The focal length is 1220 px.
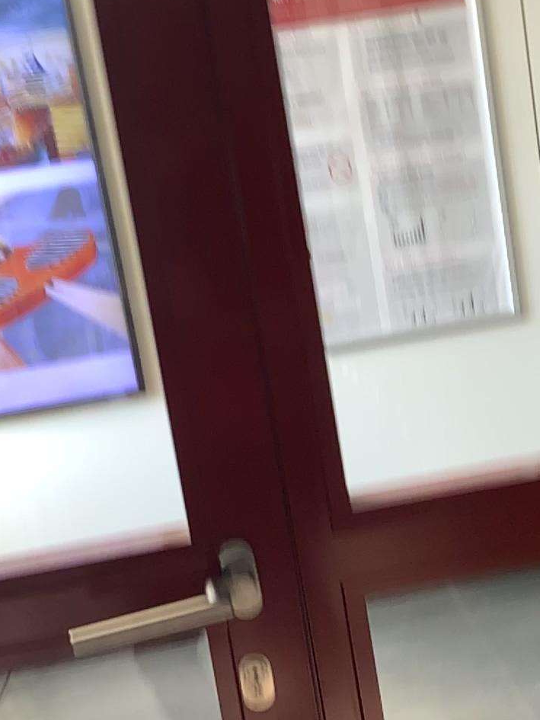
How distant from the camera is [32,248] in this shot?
12.1 feet

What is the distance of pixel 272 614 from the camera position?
1.13 meters

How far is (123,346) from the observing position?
3716 millimetres

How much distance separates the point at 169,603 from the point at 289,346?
26cm

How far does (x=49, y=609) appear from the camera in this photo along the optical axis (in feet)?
3.63

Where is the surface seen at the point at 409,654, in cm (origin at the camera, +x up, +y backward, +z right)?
(-86, -351, 41)

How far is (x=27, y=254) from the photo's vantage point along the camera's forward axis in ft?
12.1

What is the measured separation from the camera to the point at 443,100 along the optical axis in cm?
373

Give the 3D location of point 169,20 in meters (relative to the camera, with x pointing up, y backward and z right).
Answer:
(0.29, -1.05, -0.08)

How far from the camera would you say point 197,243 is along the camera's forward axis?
1.08m

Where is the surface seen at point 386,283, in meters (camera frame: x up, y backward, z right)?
(0.24, -3.80, 0.37)

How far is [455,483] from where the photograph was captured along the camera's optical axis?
114 centimetres

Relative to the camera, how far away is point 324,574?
113 centimetres
